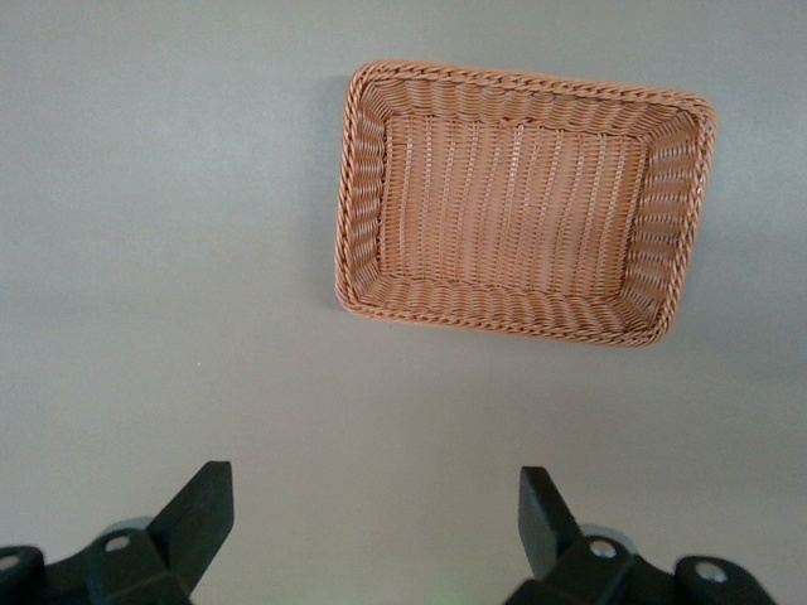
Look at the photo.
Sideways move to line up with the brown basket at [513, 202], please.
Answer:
Right by 124 millimetres
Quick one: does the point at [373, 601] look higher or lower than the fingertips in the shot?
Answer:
Lower
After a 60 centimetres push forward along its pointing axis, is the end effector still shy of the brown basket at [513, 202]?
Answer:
No
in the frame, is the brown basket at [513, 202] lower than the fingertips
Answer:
No
